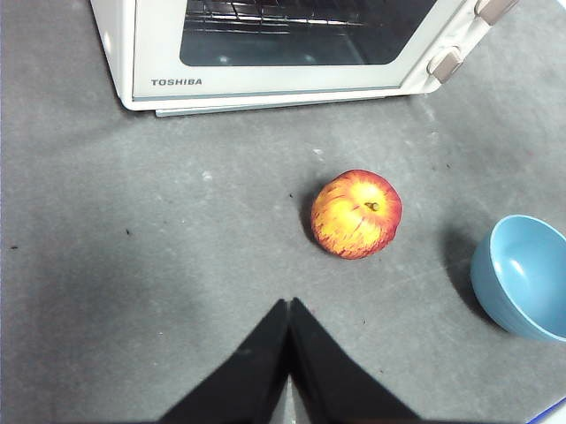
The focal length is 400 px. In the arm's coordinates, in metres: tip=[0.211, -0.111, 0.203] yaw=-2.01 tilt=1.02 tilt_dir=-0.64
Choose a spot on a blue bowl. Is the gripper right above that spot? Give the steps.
Blue bowl: pixel (517, 273)
Spot straight below the gripper: (206, 416)
Error right in the image ≈ 0.308 m
Error up in the image ≈ 0.148 m
Image right, in the arm's axes = (cos(yaw), sin(yaw)) = (cos(-2.01), sin(-2.01)) = (-0.425, -0.905)
Image up, in the arm's axes = (-sin(yaw), cos(yaw)) = (0.905, -0.425)
Move = error right × image right + error up × image up = 0.308 × (-0.425, -0.905) + 0.148 × (0.905, -0.425) = (0.003, -0.342) m
Target = tip + move = (0.211, -0.111) + (0.003, -0.342) = (0.214, -0.453) m
Distance to move = √(0.003² + (-0.342)²) = 0.342 m
Lined up (within 0.02 m)? 0.342 ≥ 0.02, so no
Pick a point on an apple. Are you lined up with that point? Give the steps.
Apple: pixel (356, 209)
Spot straight below the gripper: (206, 416)
Error right in the image ≈ 0.095 m
Error up in the image ≈ 0.144 m
Image right, in the arm's axes = (cos(yaw), sin(yaw)) = (cos(-2.01), sin(-2.01)) = (-0.425, -0.905)
Image up, in the arm's axes = (-sin(yaw), cos(yaw)) = (0.905, -0.425)
Move = error right × image right + error up × image up = 0.095 × (-0.425, -0.905) + 0.144 × (0.905, -0.425) = (0.090, -0.147) m
Target = tip + move = (0.211, -0.111) + (0.090, -0.147) = (0.301, -0.258) m
Distance to move = √(0.090² + (-0.147)²) = 0.172 m
Lined up (within 0.02 m)? 0.172 ≥ 0.02, so no
